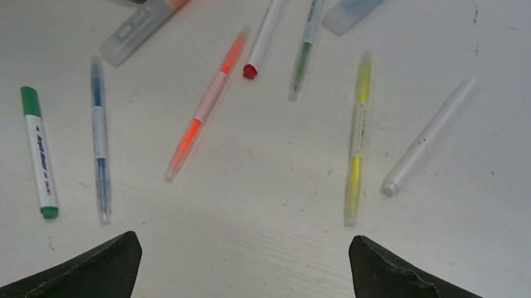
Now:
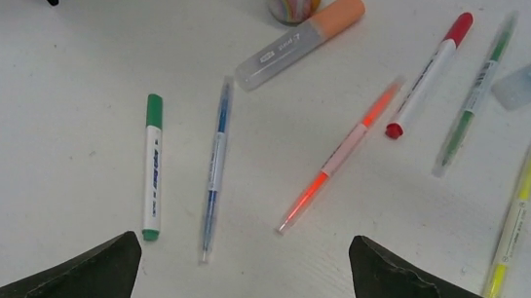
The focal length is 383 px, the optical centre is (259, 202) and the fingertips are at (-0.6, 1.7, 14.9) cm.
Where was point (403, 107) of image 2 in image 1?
[253, 51]
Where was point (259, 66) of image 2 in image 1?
[120, 41]
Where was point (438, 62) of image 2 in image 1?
[274, 8]
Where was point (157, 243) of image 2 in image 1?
[58, 218]
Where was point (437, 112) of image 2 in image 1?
[283, 49]
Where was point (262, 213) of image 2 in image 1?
[150, 167]
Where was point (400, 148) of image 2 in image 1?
[258, 84]
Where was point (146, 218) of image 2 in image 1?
[41, 198]
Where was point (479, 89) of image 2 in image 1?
[311, 23]
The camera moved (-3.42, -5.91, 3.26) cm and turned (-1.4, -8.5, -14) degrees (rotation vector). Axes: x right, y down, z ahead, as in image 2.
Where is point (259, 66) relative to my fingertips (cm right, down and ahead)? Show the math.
Same point in image 1: (120, 41)
Lens distortion: small
With the camera's turn undone = (120, 41) rotated by (1.4, 8.5, 14) degrees = (222, 14)
Shift in y = 14 - 66 = -52 px
Pixels from centre = 14 - 202 = -188 px
Depth = (focal length × move down - pixels from centre × move ahead) / shift = (383 × (-5.91) - (-188) × 3.26) / (-52) = (-2263.53 - (-612.88)) / (-52) = -1650.65 / (-52) = 31.7 cm
Right of the camera = (x - centre x) × depth / focal length = (259 - 259) × 31.7 / 383 = 0.0 cm
Down from the camera = (y - centre y) × depth / focal length = (66 - 202) × 31.7 / 383 = -11.3 cm
Offset = (right, down, depth) - fingertips = (0.0, -11.3, 31.7) - (-0.6, 1.7, 14.9) = (0.6, -13.0, 16.8) cm
Would closing now pinch that exact spot? no
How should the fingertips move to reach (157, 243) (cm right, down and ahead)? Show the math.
Same point in image 1: (58, 218)
Lens distortion: small
With the camera's turn undone = (58, 218) rotated by (1.4, 8.5, 14) degrees = (128, 169)
Shift in y = 169 - 243 = -74 px
Pixels from centre = 169 - 202 = -33 px
Depth = (focal length × move down - pixels from centre × move ahead) / shift = (383 × (-5.91) - (-33) × 3.26) / (-74) = (-2263.53 - (-107.58)) / (-74) = -2155.95 / (-74) = 29.1 cm
Right of the camera = (x - centre x) × depth / focal length = (157 - 259) × 29.1 / 383 = -7.7 cm
Down from the camera = (y - centre y) × depth / focal length = (243 - 202) × 29.1 / 383 = 3.1 cm
Offset = (right, down, depth) - fingertips = (-7.7, 3.1, 29.1) - (-0.6, 1.7, 14.9) = (-7.1, 1.4, 14.2) cm
Would closing now pinch that exact spot? no
